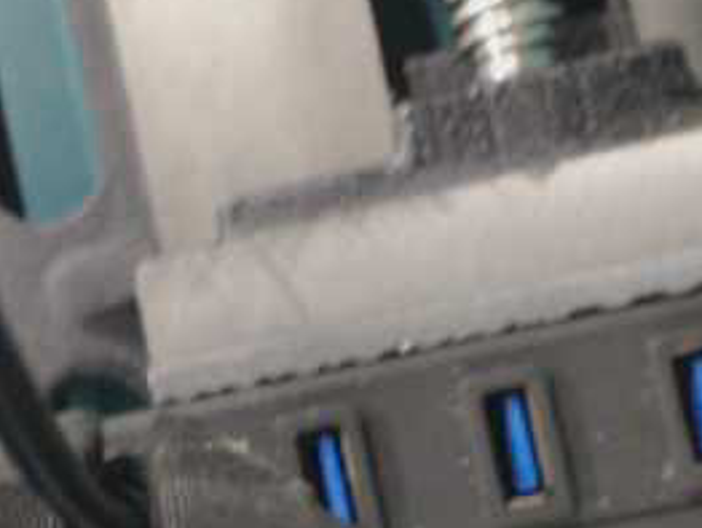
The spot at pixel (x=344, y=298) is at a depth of 19.8 centimetres.
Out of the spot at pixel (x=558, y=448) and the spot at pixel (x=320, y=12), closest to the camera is the spot at pixel (x=558, y=448).
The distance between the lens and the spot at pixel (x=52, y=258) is 24.4 centimetres.
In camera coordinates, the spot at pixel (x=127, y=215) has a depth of 24.0 centimetres.
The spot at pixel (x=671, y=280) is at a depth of 19.8 centimetres.
